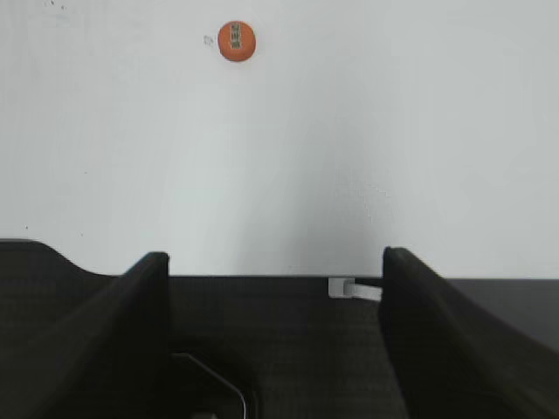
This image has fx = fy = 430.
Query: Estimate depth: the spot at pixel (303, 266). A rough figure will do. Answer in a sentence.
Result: It's 303 mm away.
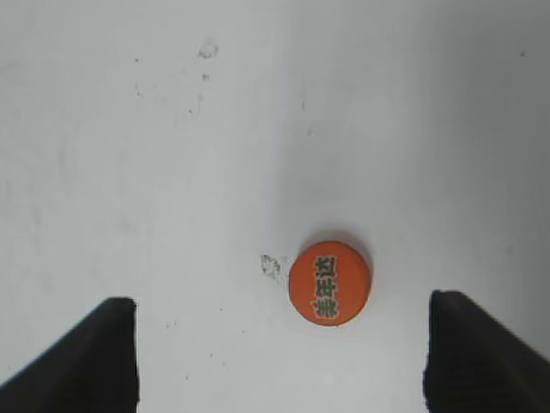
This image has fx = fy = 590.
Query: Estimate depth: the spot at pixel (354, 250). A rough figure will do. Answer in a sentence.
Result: It's 206 mm away.
